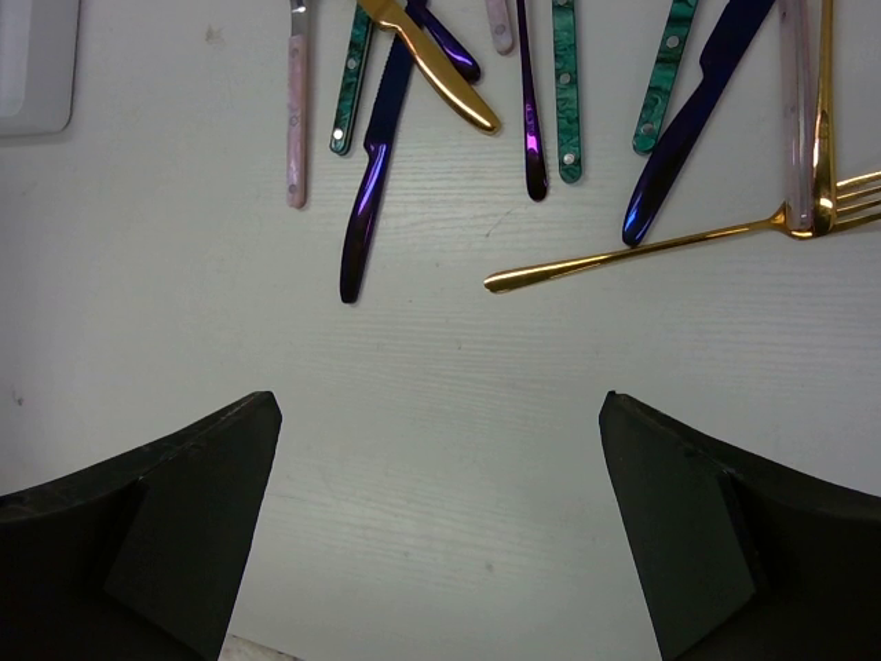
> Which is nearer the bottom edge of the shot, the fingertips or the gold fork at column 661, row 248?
the fingertips
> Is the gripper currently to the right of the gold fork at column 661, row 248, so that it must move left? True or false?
false
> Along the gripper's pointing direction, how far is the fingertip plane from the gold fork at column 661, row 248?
~13.7 centimeters
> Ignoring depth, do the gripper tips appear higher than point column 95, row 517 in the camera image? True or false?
true
